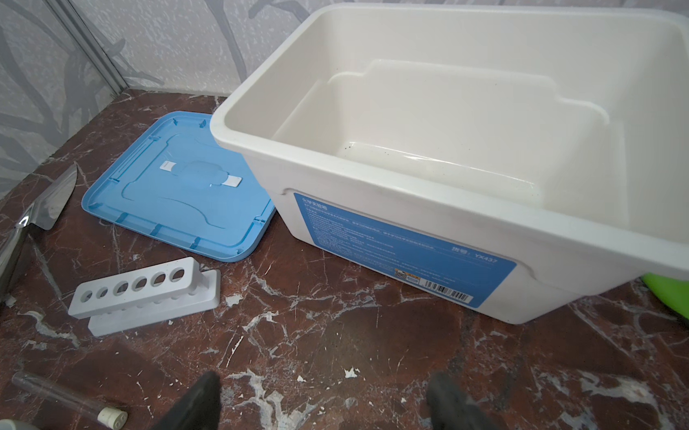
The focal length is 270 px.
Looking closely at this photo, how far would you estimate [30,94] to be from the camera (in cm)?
54.1

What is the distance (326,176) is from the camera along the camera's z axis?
192 mm

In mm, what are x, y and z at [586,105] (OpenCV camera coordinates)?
(234, -100, 296)

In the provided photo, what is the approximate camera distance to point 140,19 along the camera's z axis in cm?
54.9

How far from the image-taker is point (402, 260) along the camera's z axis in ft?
0.86

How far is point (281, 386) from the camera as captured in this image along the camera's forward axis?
26.4 cm

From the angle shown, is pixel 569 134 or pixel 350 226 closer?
pixel 350 226

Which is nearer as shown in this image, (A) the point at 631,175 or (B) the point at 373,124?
(A) the point at 631,175

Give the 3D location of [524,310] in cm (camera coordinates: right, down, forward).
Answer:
(15.0, 7.6, 24.3)

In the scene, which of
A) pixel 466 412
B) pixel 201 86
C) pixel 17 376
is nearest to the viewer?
pixel 466 412

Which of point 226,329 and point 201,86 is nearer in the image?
point 226,329

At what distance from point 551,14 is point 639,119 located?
111 mm

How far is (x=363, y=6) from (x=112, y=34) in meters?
0.63

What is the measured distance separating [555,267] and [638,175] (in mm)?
87

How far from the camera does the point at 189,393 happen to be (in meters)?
0.07

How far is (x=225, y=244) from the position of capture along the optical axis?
35.9cm

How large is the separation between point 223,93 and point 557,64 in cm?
59.7

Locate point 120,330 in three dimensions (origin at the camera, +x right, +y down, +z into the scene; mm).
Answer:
(-270, 130, 304)

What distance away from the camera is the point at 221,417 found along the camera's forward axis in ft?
0.82

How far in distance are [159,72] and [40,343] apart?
58.1cm

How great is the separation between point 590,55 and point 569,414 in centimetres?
29.4

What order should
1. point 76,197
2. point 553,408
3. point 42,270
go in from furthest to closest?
point 76,197, point 42,270, point 553,408

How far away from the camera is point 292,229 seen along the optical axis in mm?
334
